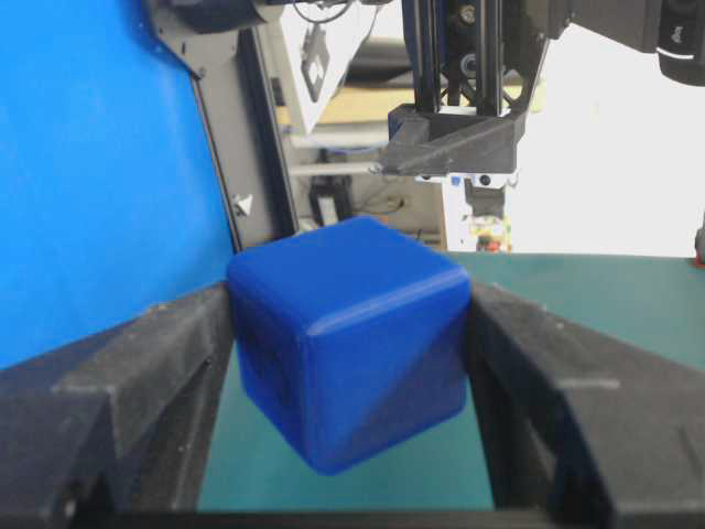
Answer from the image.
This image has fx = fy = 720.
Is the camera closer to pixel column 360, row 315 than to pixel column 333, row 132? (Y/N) Y.
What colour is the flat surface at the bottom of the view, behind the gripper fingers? The surface is dark green, leaning towards teal.
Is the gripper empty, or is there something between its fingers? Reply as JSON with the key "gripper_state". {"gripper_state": "something between its fingers"}
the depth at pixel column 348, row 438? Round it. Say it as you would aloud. Fourteen centimetres.
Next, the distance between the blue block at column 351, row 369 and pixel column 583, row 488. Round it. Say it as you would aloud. Six centimetres.
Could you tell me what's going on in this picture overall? Two dark gripper fingers reach in from the lower corners, with a block between them above a flat surface. Behind it are a large smooth panel on the left and dark mechanical parts with a bracket at the top. Further back is a bright, cluttered area that is harder to make out.
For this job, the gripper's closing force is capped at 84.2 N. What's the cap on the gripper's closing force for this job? 84.2 N
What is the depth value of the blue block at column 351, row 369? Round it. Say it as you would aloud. Thirteen centimetres.
